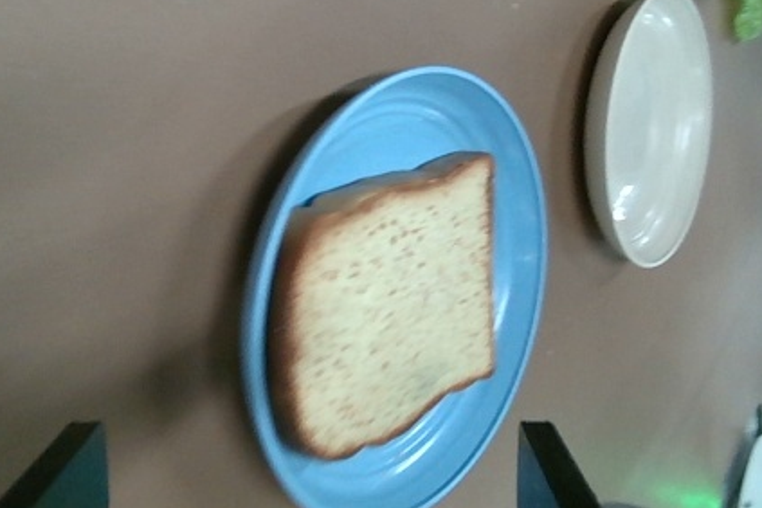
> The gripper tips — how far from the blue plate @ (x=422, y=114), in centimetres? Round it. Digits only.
18
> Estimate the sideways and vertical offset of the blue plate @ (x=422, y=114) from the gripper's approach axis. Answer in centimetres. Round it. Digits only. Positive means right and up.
4, 7
